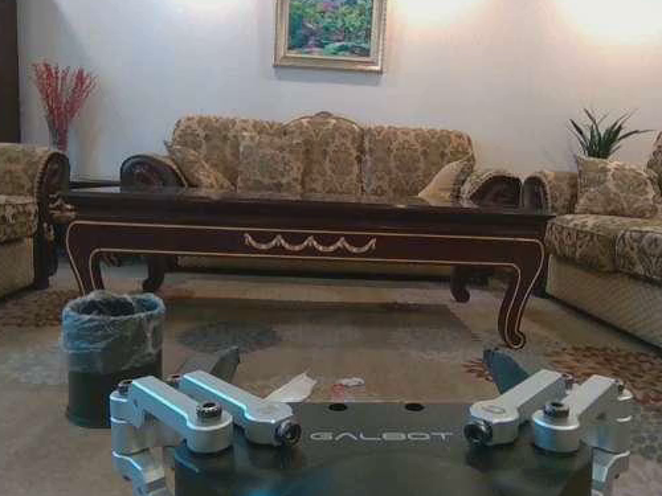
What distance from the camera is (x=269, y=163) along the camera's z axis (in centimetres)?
335.7

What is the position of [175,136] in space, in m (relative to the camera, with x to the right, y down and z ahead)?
(-1.046, -0.749, 3.483)

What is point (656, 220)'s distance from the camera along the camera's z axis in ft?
7.903

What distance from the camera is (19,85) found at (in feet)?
12.017

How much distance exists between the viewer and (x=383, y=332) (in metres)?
2.033

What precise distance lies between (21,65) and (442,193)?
3083mm

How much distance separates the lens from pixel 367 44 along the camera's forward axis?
373.2 cm

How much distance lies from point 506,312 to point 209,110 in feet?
8.903

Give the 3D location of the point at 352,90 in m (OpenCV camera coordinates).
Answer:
(0.160, -1.156, 3.780)

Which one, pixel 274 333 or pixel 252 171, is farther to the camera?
pixel 252 171

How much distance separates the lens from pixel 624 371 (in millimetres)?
1715

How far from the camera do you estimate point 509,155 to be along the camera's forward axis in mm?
3871

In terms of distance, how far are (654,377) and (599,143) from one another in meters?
2.411

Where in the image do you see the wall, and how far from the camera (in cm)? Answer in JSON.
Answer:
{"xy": [503, 25], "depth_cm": 374.6}

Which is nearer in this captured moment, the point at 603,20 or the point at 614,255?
the point at 614,255

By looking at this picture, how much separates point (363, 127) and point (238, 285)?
5.004 feet

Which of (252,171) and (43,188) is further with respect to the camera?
(252,171)

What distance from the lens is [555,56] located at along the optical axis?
378.3 cm
